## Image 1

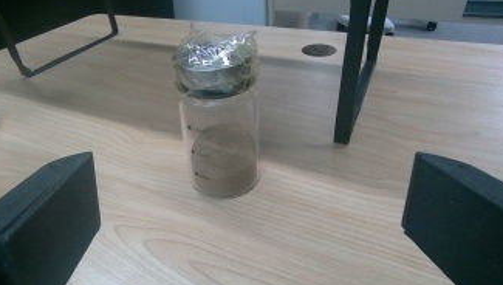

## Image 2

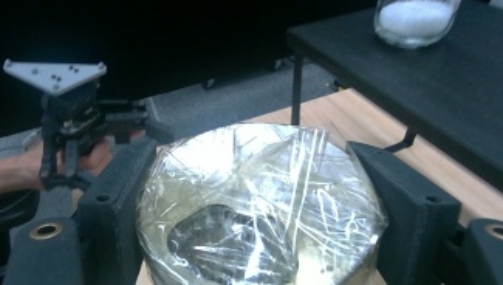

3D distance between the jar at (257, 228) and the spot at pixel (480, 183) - 23 in
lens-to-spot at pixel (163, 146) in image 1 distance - 16 in
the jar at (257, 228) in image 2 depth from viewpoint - 3 in
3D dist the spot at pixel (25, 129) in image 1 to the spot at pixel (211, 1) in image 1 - 64 in
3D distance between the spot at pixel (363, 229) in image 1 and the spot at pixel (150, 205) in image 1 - 8 in
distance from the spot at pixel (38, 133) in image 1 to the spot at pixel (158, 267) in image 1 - 12 in
